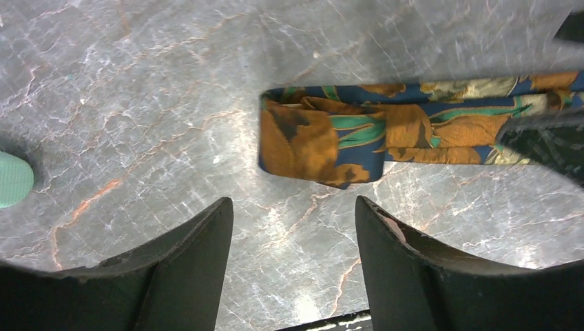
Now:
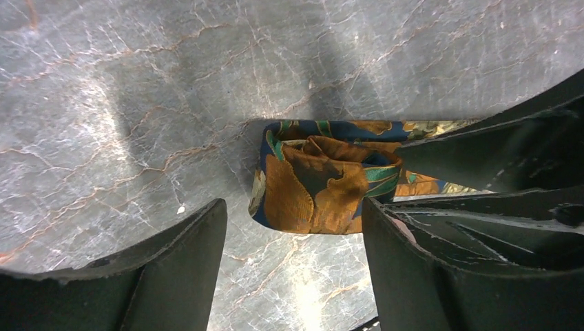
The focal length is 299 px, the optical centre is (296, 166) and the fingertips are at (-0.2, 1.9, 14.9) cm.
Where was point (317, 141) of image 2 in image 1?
[313, 101]
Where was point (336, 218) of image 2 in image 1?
[316, 164]
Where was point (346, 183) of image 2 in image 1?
[318, 131]
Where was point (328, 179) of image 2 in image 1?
[297, 126]
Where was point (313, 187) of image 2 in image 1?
[287, 134]
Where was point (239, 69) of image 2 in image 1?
[252, 48]
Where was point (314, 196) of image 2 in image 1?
[290, 142]
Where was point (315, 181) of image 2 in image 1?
[287, 128]
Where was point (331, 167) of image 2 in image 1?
[298, 116]
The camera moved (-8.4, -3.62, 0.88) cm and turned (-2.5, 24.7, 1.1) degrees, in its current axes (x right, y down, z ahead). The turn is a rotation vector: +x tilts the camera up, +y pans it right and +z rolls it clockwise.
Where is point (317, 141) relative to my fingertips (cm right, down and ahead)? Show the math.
Match in image 1: (313, 101)
Lens distortion: small
Without the rotation = (313, 101) rotated by (2.5, -24.7, -1.1) degrees = (176, 83)
Parallax in x = 176 - 317 = -141 px
Pixels from centre = 176 - 296 = -120 px
Depth = (focal length · move right - pixels from centre · move ahead) / parallax = (299 · (-8.4) - (-120) · 0.88) / (-141) = (-2511.6 - (-105.6)) / (-141) = -2406 / (-141) = 17.1 cm
Right of the camera = (x - centre x) · depth / focal length = (317 - 296) · 17.1 / 299 = 1.2 cm
Down from the camera = (y - centre y) · depth / focal length = (141 - 166) · 17.1 / 299 = -1.4 cm
Offset = (right, down, depth) - fingertips = (1.2, -1.4, 17.1) - (-0.2, 1.9, 14.9) = (1.4, -3.3, 2.2) cm
Would the fingertips close on that exact spot? no
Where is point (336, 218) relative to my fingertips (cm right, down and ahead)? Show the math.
Match in image 1: (316, 164)
Lens distortion: small
Without the rotation = (316, 164) rotated by (2.5, -24.7, -1.1) degrees = (182, 151)
Parallax in x = 182 - 336 = -154 px
Pixels from centre = 182 - 296 = -114 px
Depth = (focal length · move right - pixels from centre · move ahead) / parallax = (299 · (-8.4) - (-114) · 0.88) / (-154) = (-2511.6 - (-100.32)) / (-154) = -2411.28 / (-154) = 15.7 cm
Right of the camera = (x - centre x) · depth / focal length = (336 - 296) · 15.7 / 299 = 2.1 cm
Down from the camera = (y - centre y) · depth / focal length = (218 - 166) · 15.7 / 299 = 2.7 cm
Offset = (right, down, depth) - fingertips = (2.1, 2.7, 15.7) - (-0.2, 1.9, 14.9) = (2.3, 0.8, 0.8) cm
Would the fingertips close on that exact spot? maybe
